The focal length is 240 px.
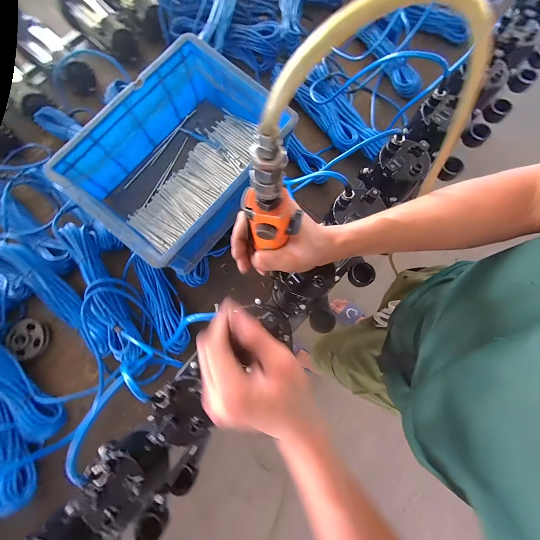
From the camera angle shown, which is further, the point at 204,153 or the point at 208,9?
the point at 208,9

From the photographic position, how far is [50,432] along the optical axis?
19.70 inches

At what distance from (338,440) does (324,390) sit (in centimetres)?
20.3

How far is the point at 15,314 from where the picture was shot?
623 millimetres

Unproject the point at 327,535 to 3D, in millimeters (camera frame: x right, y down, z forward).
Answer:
(51, 238, 212)

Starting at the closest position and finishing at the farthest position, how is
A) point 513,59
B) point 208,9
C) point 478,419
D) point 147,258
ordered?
1. point 478,419
2. point 147,258
3. point 513,59
4. point 208,9

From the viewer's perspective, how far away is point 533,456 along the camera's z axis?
178 mm

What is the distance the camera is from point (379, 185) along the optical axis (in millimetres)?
430

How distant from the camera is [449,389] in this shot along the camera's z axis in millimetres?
268

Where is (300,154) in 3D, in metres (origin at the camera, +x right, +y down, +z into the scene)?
(0.079, -0.303, 0.620)

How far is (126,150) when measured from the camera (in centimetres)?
54.5

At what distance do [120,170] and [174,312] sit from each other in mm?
354

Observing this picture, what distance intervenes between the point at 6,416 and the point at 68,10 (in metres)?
1.138

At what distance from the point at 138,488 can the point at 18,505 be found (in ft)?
1.428

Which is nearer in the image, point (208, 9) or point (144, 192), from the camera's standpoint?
point (144, 192)

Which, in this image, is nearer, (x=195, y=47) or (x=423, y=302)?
(x=423, y=302)

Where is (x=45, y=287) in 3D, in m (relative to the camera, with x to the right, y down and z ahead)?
(-0.519, 0.039, 0.547)

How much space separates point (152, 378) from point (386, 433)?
1068mm

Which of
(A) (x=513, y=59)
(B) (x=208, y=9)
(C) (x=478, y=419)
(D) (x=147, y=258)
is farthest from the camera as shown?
(B) (x=208, y=9)

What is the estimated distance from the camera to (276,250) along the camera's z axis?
0.243 m

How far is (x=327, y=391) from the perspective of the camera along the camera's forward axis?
114.6 cm

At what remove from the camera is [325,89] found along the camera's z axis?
67.2 cm

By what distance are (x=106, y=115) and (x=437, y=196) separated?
0.592m
